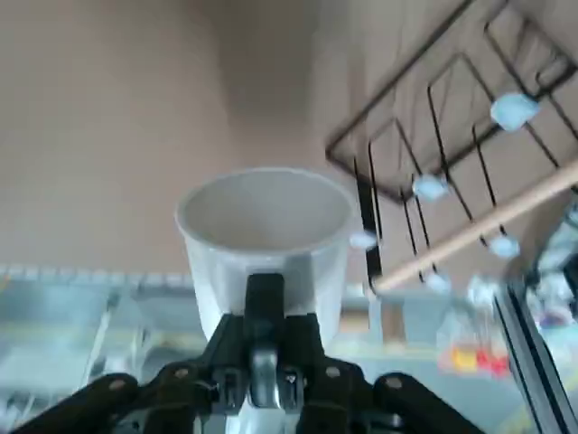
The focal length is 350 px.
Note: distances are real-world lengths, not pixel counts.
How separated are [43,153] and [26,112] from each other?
0.211 feet

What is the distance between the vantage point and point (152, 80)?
15.36 inches

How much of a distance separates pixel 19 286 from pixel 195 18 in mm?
2487

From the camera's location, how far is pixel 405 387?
0.314 ft

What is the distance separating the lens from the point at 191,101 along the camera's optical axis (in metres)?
0.405

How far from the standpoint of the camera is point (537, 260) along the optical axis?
545 millimetres

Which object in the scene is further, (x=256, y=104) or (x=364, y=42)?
(x=256, y=104)

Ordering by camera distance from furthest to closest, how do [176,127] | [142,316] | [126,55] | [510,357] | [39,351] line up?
[39,351] > [142,316] > [510,357] > [176,127] > [126,55]

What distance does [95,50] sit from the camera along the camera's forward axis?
0.371 meters

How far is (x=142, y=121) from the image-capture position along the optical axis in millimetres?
431

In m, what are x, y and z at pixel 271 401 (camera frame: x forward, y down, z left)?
(0.116, 0.061, 0.007)

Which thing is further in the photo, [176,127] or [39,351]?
[39,351]

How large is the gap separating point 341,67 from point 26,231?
0.611 metres

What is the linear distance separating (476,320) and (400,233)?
1.959 m

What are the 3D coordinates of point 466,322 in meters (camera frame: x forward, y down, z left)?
(2.118, 0.620, -1.065)

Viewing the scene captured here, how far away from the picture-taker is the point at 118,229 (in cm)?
58.9

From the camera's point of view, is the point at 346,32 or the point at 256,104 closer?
the point at 346,32

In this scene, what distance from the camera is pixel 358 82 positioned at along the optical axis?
37.0 centimetres

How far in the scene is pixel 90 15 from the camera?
34.7cm

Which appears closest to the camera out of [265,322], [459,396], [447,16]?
[265,322]

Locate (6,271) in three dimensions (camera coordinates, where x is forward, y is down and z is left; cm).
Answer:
(72.3, 10.6, 59.5)

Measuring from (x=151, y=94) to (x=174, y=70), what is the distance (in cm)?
4.6

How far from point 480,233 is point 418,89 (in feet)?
0.599
